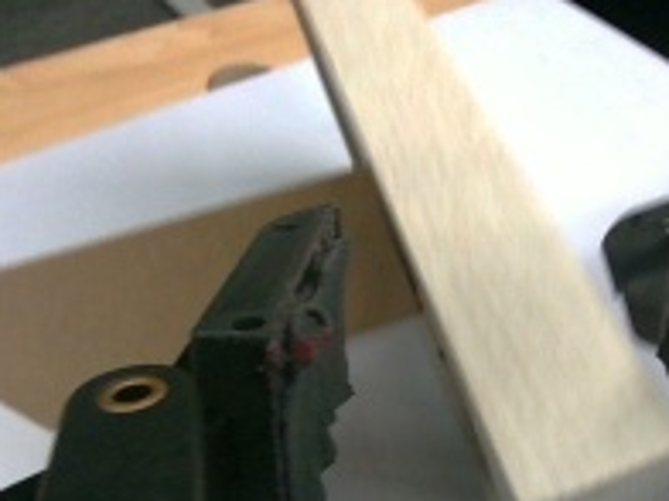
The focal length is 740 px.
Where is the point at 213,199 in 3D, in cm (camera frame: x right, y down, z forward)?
(-5.7, -2.5, 37.3)

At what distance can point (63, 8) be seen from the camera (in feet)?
5.324

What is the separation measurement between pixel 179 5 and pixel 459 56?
1.290 metres

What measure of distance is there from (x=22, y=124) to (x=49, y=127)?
0.014 m

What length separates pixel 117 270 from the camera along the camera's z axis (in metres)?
0.269

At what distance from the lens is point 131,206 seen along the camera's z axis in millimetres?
366

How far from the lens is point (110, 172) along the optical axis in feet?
1.248

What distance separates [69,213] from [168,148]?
0.063 metres

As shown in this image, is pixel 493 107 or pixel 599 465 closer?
pixel 599 465

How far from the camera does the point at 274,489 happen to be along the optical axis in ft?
0.254

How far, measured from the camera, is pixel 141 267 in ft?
0.880

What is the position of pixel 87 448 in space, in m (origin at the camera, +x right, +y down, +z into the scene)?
(-0.021, 0.017, 0.067)

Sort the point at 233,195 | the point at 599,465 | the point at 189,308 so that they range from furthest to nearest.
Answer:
the point at 233,195, the point at 189,308, the point at 599,465

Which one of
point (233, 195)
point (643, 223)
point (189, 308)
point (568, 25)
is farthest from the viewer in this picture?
point (568, 25)

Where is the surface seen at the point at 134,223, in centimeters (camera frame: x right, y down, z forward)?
(-9.0, -1.3, 35.7)

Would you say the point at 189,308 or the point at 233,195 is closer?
the point at 189,308

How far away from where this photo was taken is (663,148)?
0.434 metres

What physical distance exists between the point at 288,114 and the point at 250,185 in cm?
6.4

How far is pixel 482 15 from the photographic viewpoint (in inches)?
20.74

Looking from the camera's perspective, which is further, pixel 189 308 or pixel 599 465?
pixel 189 308

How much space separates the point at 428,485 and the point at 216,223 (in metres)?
0.123

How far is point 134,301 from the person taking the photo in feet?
0.889
